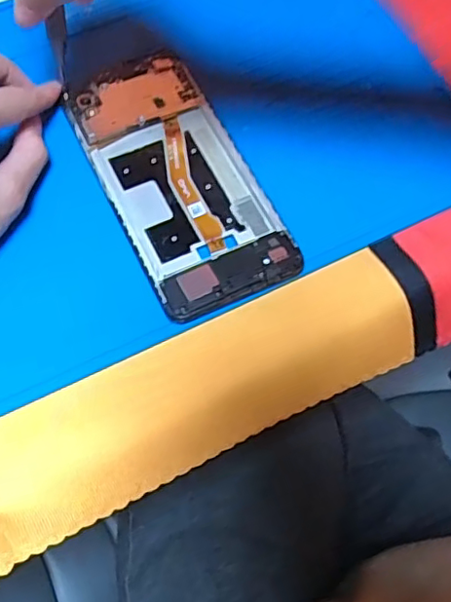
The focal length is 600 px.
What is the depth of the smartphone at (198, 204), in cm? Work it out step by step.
Edge pixels: (123, 65), (241, 299)
True size parallel to the image plane ≈ 13.2 cm
Apparent size = √((241 − 123)² + (299 − 65)²) = 262 px
Distance = focal length × true size ÷ apparent size = 600 × 13.2 ÷ 262 = 30.2 cm
